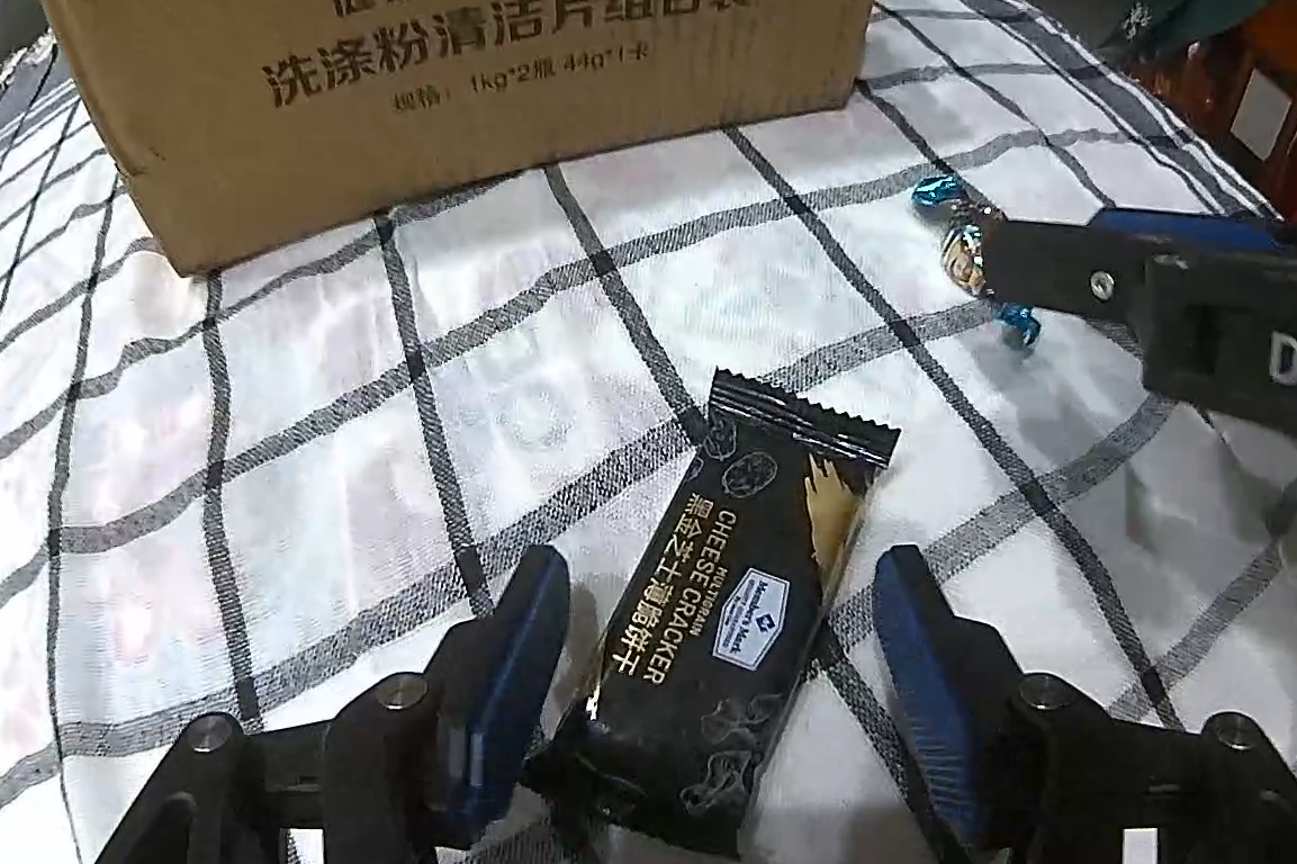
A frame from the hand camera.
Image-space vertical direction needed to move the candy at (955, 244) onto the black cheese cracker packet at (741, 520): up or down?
down
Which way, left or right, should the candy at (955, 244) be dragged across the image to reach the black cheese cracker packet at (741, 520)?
left
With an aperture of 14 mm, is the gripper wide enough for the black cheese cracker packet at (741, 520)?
nope
